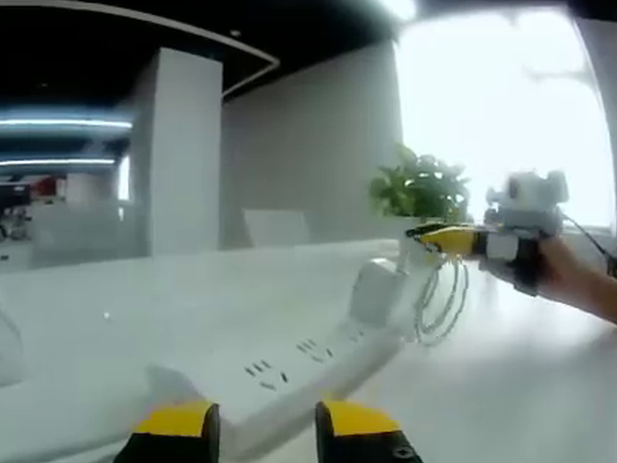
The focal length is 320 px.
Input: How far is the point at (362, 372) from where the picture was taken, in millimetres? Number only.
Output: 210
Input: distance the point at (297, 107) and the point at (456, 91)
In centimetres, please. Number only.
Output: 154.8
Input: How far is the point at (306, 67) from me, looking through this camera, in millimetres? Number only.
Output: 2877
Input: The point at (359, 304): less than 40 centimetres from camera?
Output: yes
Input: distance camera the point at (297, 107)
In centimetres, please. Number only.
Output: 297.4
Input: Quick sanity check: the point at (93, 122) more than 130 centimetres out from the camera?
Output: yes
